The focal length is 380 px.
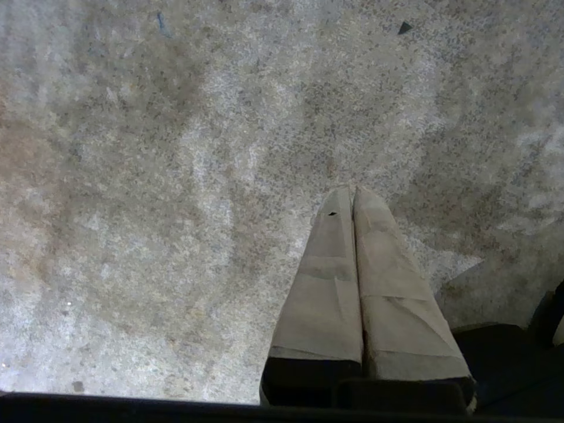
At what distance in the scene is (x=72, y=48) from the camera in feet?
1.412

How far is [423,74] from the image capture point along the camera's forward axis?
1.287 ft

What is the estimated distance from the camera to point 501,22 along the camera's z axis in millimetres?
366

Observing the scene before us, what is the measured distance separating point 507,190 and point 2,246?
0.641 meters

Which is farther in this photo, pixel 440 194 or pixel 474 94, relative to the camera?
pixel 440 194

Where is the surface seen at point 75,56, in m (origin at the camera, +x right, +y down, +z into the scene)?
(-0.222, -0.168, 0.433)

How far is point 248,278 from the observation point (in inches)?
19.70

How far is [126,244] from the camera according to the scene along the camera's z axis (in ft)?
1.656

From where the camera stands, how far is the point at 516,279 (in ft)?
1.505

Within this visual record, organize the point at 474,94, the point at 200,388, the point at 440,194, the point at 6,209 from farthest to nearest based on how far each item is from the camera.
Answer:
the point at 200,388 → the point at 6,209 → the point at 440,194 → the point at 474,94

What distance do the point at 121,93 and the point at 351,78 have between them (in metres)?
0.254

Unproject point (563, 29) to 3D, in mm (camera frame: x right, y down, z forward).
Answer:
(282, -183, 360)

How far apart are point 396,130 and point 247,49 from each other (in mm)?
182

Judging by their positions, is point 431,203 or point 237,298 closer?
point 431,203

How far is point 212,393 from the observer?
22.46 inches

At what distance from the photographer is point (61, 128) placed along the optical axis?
0.463m

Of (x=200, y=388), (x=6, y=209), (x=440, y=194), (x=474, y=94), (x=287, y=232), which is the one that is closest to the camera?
(x=474, y=94)

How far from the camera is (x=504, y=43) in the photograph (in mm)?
372

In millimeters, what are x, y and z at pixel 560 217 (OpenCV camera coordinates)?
(332, 7, 425)

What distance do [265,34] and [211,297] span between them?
0.329 meters

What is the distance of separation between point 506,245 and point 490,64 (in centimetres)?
21.4

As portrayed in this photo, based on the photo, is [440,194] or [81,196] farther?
[81,196]

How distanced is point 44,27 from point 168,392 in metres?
0.497
